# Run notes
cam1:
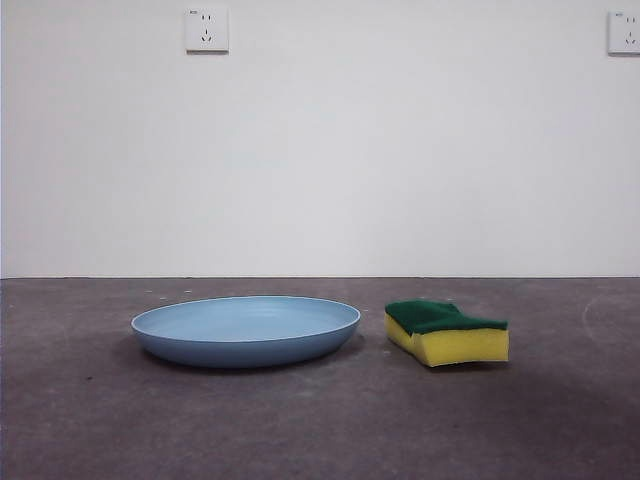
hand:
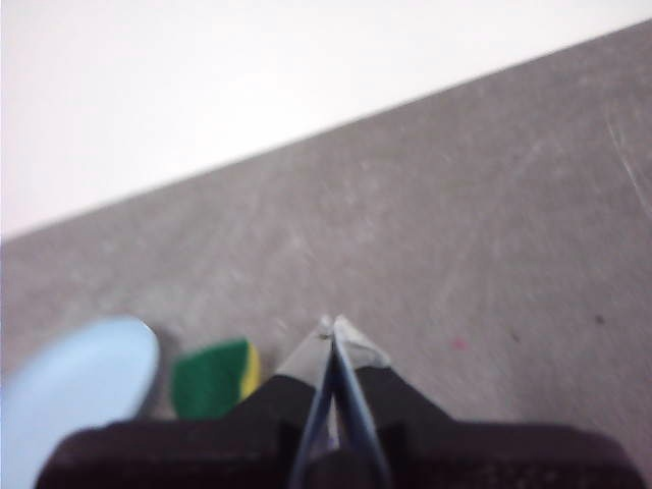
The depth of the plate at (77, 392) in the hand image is forty-three centimetres.
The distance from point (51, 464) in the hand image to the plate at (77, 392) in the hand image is forty-five centimetres.
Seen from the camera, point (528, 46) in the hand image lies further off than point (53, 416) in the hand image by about twenty-eight centimetres.
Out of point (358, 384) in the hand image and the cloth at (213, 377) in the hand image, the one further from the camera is the cloth at (213, 377) in the hand image.
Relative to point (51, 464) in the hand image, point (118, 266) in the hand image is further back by sixty centimetres.
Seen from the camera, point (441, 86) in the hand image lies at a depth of seventy-four centimetres.
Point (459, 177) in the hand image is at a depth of fifty centimetres.
